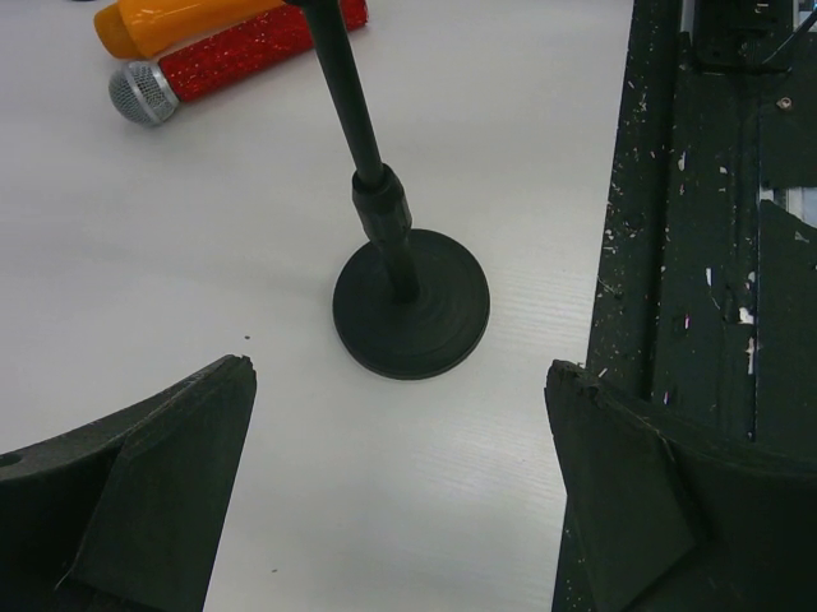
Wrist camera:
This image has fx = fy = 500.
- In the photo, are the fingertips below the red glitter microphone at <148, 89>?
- Yes.
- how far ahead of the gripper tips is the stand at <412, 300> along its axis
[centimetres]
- Approximately 14 centimetres.
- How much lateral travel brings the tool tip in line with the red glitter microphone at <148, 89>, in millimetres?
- 208 millimetres to the left.
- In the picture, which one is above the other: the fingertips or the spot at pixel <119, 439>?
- The fingertips.
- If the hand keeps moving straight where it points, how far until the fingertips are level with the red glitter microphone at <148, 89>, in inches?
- Approximately 13 inches.
